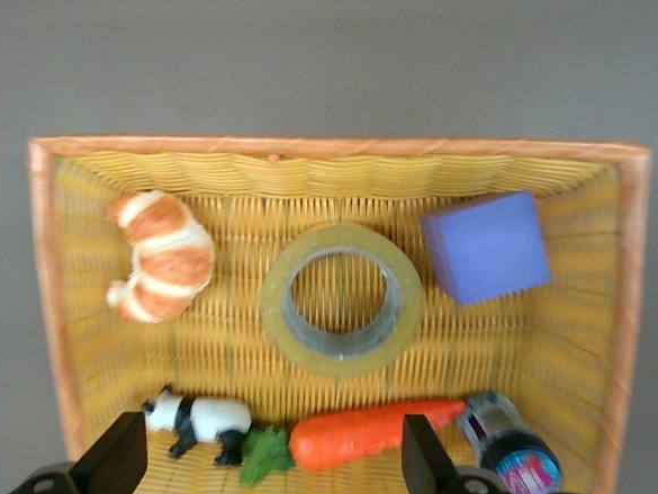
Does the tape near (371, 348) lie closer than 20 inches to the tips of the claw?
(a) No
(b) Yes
(b) Yes
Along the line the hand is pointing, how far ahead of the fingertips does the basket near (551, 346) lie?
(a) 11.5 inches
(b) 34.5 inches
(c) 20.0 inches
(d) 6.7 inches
(d) 6.7 inches
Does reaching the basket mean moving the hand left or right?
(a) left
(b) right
(b) right
